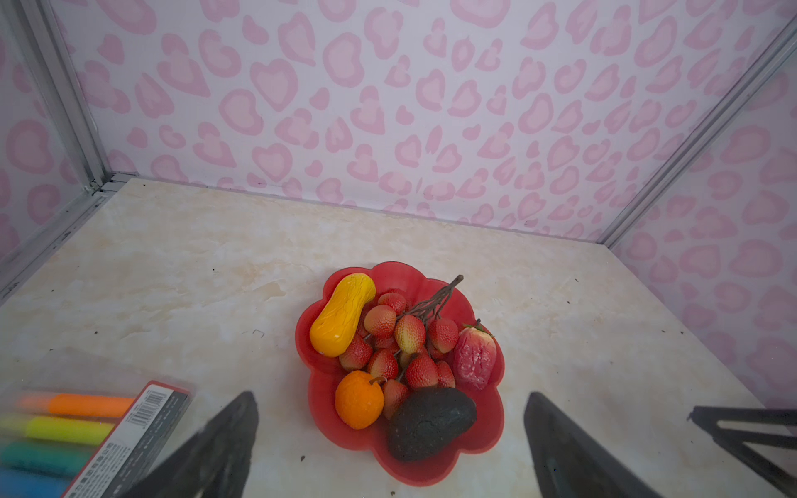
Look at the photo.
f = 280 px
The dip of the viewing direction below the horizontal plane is 38°.
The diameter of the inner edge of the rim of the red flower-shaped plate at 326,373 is 9.2 in.
